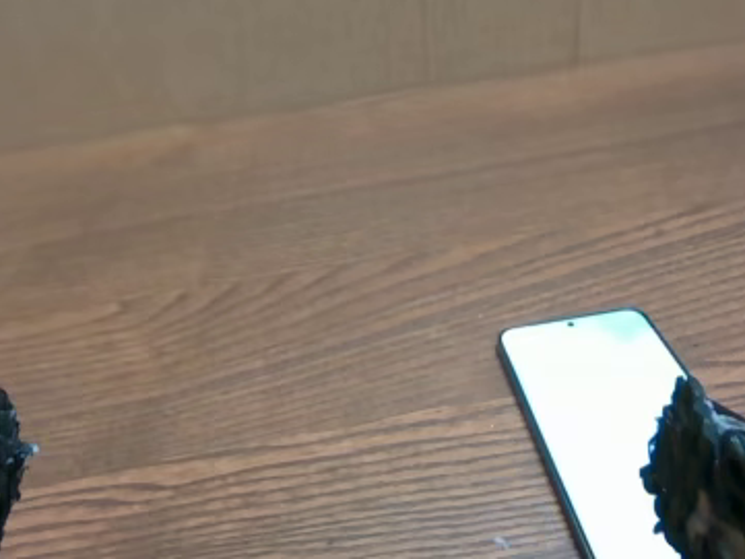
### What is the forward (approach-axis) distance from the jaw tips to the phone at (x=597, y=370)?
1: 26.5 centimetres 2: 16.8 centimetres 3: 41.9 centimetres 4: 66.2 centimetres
2

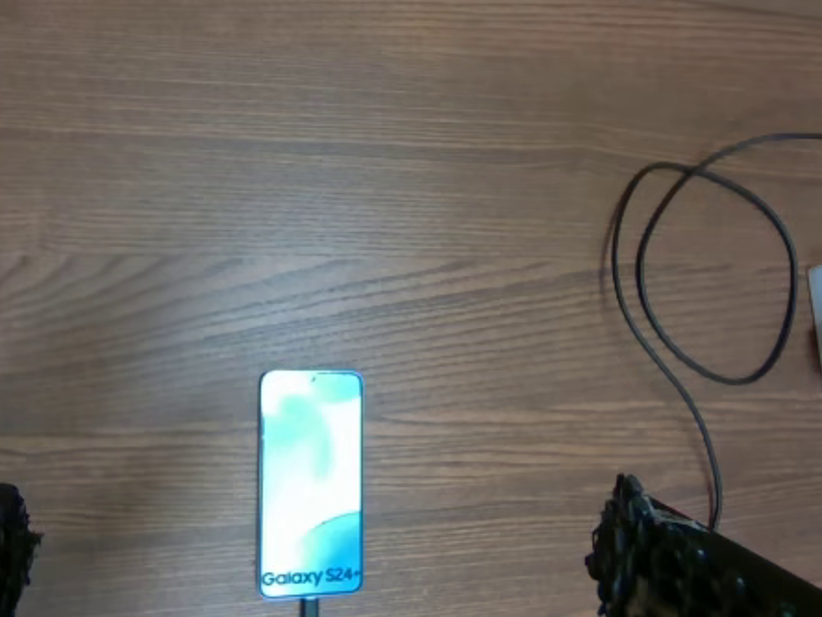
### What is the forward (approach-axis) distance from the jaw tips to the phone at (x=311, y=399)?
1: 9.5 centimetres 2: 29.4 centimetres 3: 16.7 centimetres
2

